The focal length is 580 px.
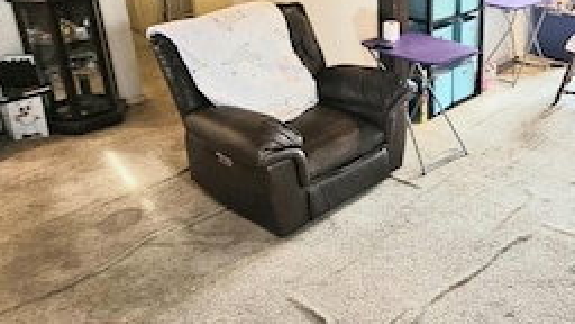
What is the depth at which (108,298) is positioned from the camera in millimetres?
2678

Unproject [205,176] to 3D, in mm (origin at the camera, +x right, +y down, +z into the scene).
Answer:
(-379, 62, 3238)

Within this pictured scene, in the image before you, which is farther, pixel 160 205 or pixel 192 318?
pixel 160 205

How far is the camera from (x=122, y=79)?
4505 millimetres

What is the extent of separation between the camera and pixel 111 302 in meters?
2.65

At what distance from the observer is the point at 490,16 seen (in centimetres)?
455

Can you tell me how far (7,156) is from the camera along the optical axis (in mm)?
4012

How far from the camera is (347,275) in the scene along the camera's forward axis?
2.59 meters

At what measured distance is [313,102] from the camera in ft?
10.8

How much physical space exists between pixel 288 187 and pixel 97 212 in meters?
1.06

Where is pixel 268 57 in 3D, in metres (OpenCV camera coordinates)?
(-0.07, -0.59, 3.28)

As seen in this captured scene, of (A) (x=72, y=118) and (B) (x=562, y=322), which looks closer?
(B) (x=562, y=322)

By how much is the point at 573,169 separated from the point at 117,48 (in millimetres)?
3196

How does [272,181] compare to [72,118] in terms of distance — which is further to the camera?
[72,118]

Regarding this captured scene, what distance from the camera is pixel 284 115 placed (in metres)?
3.17

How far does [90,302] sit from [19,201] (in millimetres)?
1062

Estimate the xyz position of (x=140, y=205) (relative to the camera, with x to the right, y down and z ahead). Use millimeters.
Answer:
(-700, 207, 3307)

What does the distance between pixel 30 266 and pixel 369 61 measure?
2383 mm

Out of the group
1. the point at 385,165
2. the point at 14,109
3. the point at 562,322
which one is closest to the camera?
the point at 562,322

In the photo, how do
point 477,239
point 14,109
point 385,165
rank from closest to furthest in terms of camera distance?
point 477,239
point 385,165
point 14,109

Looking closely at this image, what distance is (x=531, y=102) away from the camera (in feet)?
13.5

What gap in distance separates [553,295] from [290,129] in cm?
143

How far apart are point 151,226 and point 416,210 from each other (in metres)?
1.31
